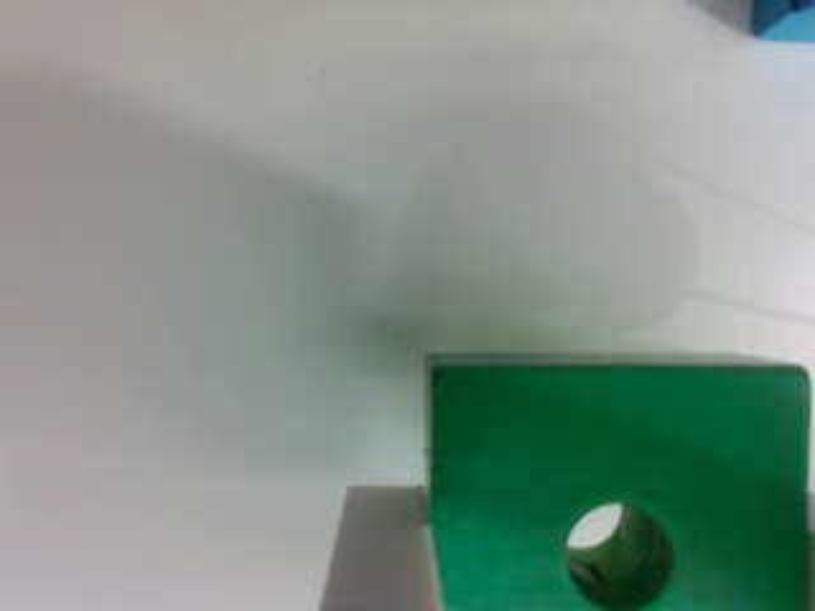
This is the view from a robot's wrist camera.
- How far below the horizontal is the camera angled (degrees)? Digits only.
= 88
